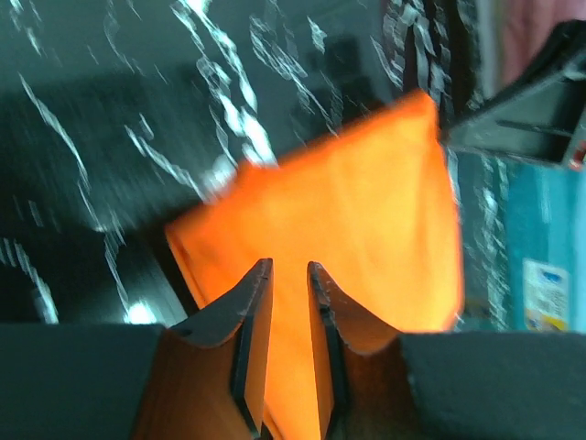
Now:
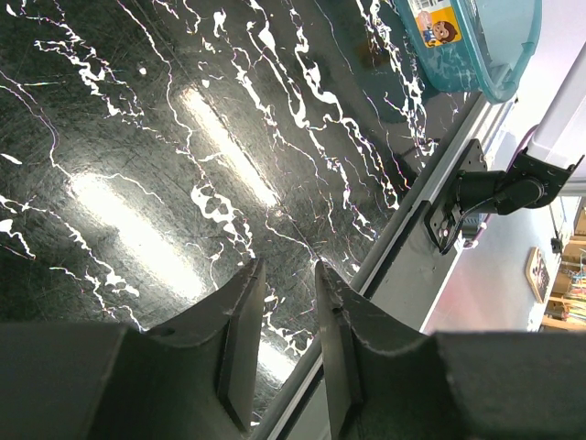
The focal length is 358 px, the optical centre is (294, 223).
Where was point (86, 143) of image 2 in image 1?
out of view
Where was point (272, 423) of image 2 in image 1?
out of view
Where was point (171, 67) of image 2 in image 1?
hidden
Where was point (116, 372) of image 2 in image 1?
on the gripper
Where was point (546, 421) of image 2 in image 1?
on the gripper
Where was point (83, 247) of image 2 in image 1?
out of view
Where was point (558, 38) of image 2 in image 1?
out of view
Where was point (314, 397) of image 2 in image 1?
out of view
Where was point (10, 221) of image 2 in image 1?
out of view
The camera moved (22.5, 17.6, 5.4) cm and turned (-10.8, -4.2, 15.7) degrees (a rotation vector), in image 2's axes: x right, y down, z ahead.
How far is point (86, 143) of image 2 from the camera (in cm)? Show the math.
Same point in image 1: out of view, so can't triangulate
Depth by eye ≈ 23.3 cm
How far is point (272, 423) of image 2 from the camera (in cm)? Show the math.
Same point in image 1: out of view, so can't triangulate
Depth by eye ≈ 34.7 cm
